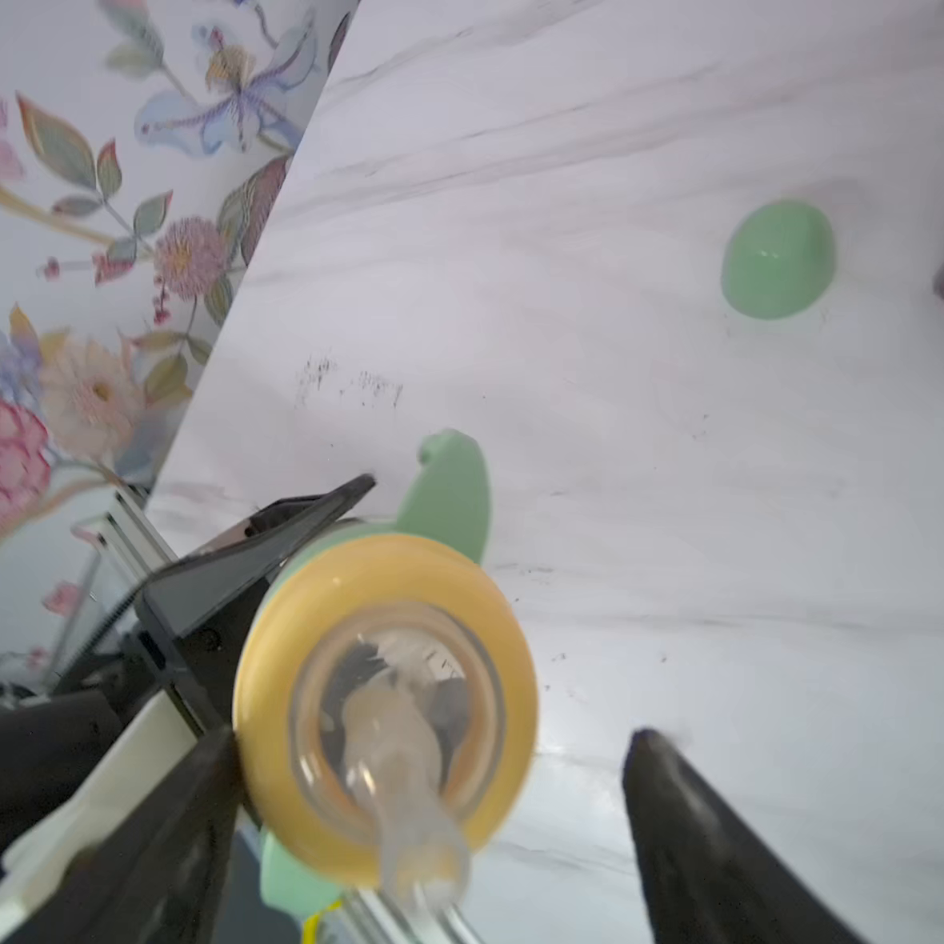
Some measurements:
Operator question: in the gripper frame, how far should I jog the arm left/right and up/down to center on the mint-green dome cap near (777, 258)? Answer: Go 18.9 cm right and 4.9 cm up.
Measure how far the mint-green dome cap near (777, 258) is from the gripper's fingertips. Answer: Close to 31.8 cm.
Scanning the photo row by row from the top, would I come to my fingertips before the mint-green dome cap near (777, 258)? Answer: No.
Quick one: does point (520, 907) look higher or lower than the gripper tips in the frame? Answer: Point (520, 907) is lower in the frame.
